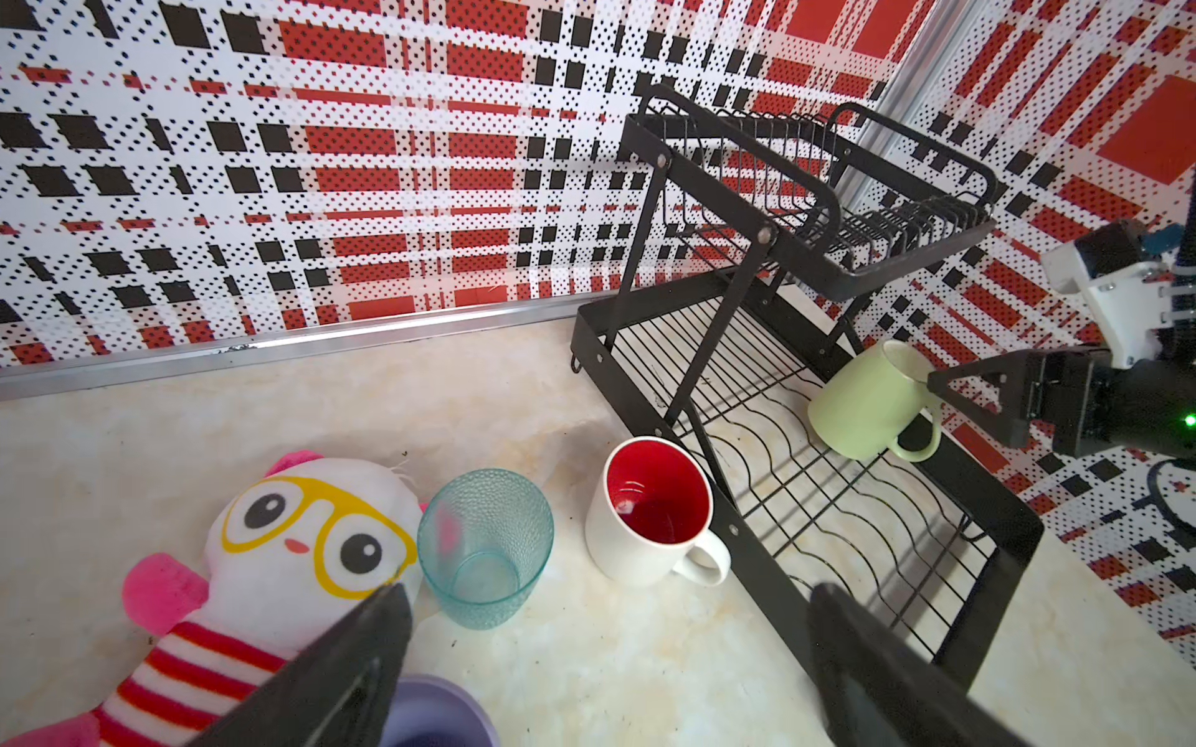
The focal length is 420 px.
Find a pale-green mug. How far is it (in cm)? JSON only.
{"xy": [874, 398], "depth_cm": 40.5}
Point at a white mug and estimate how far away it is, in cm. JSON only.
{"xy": [650, 515], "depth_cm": 37.3}
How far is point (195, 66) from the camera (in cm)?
29.2
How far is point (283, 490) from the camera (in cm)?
24.9
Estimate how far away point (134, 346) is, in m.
0.395
